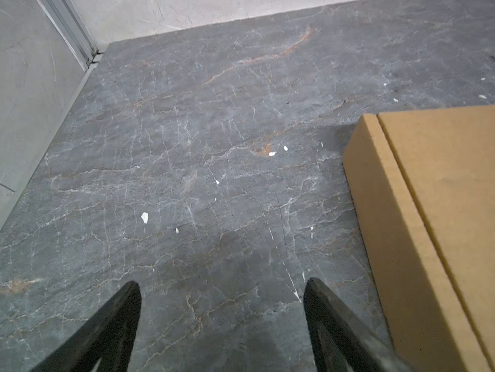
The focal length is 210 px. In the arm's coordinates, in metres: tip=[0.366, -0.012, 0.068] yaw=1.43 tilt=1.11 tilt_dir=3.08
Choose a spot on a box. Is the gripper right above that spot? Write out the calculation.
Box: at (431, 164)
Going straight down, the gripper lands at: (234, 309)
Gap right in the image ≈ 0.122 m
Gap up in the image ≈ 0.060 m
Image right, in the arm's axes = (cos(yaw), sin(yaw)) = (cos(1.43), sin(1.43)) = (0.140, 0.990)
Image up, in the arm's axes = (-sin(yaw), cos(yaw)) = (-0.990, 0.140)
Move = gap right × image right + gap up × image up = 0.122 × (0.140, 0.990) + 0.060 × (-0.990, 0.140) = (-0.042, 0.129) m
New position = tip + move = (0.366, -0.012) + (-0.042, 0.129) = (0.324, 0.117) m
Distance to move = √((-0.042)² + 0.129²) = 0.136 m
Lined up (within 0.02 m)? 0.136 ≥ 0.02, so no
